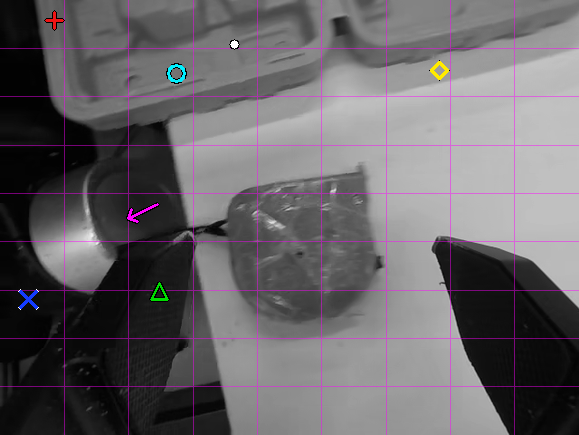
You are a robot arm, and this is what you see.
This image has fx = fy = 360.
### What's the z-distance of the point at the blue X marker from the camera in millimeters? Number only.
232

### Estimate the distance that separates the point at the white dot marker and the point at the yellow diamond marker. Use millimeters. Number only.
95

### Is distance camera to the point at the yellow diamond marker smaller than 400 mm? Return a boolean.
true

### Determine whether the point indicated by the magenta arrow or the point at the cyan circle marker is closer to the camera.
point at the cyan circle marker

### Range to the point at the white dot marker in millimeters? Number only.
158

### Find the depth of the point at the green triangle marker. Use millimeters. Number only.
72

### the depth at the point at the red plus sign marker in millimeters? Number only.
147

